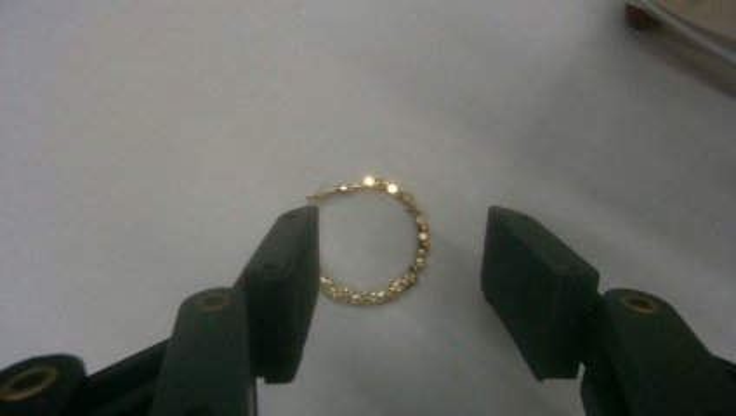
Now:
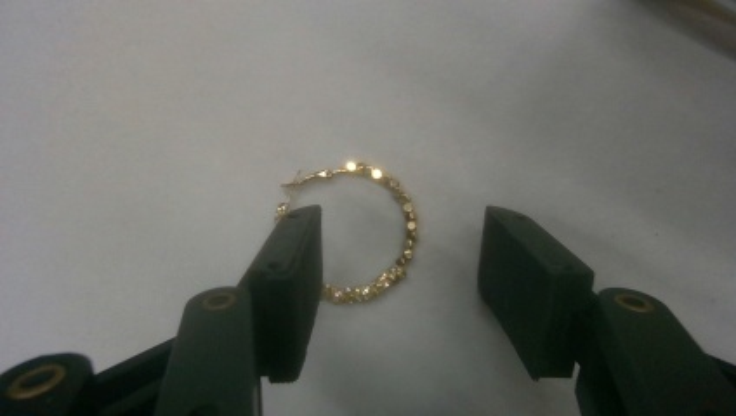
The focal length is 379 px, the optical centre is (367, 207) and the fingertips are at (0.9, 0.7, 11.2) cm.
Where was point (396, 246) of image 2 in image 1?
[408, 254]
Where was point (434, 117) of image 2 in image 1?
[445, 138]
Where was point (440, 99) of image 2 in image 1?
[450, 122]
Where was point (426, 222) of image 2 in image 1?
[436, 234]
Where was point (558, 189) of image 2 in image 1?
[557, 206]
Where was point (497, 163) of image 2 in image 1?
[501, 181]
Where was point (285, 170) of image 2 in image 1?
[308, 183]
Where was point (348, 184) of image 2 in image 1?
[366, 198]
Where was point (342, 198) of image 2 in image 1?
[361, 210]
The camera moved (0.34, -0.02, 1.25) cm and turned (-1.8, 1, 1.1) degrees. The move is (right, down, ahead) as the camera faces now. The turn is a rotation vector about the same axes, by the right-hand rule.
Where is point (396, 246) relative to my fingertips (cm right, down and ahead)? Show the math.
In image 1: (408, 254)
Lens distortion: small
With the camera's turn undone = (408, 254) rotated by (1.8, -1, -1.1) degrees = (402, 241)
Disparity in x = 402 - 396 = 6 px, too small to triangulate
Estimated depth: about 11.8 cm
Right of the camera = (x - centre x) * depth / focal length = (396 - 367) * 11.8 / 379 = 0.9 cm
Down from the camera = (y - centre y) * depth / focal length = (246 - 207) * 11.8 / 379 = 1.2 cm
From the fingertips = (right, down, depth) - fingertips = (0.9, 1.2, 11.8) - (0.9, 0.7, 11.2) = (0.0, 0.5, 0.6) cm
Between the fingers? yes
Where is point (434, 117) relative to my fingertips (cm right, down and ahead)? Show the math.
In image 1: (445, 138)
Lens distortion: small
With the camera's turn undone = (445, 138) rotated by (1.8, -1, -1.1) degrees = (437, 124)
Disparity in y = 124 - 117 = 7 px, too small to triangulate
Estimated depth: about 12.7 cm
Right of the camera = (x - centre x) * depth / focal length = (434 - 367) * 12.7 / 379 = 2.2 cm
Down from the camera = (y - centre y) * depth / focal length = (117 - 207) * 12.7 / 379 = -3.0 cm
From the fingertips = (right, down, depth) - fingertips = (2.2, -3.0, 12.7) - (0.9, 0.7, 11.2) = (1.3, -3.7, 1.5) cm
Between the fingers? no
